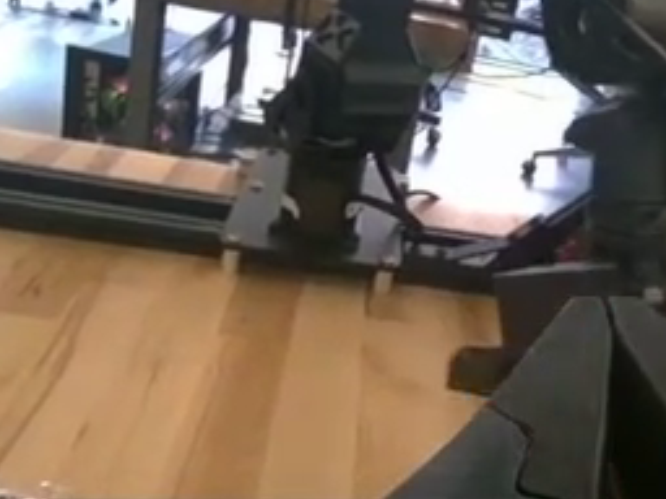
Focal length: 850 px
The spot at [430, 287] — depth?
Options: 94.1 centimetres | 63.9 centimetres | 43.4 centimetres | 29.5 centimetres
63.9 centimetres
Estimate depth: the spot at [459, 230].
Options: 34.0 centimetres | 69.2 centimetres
69.2 centimetres
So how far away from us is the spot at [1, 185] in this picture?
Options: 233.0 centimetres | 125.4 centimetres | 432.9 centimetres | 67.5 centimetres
67.5 centimetres
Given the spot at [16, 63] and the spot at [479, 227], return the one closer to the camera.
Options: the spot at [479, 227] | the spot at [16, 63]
the spot at [479, 227]
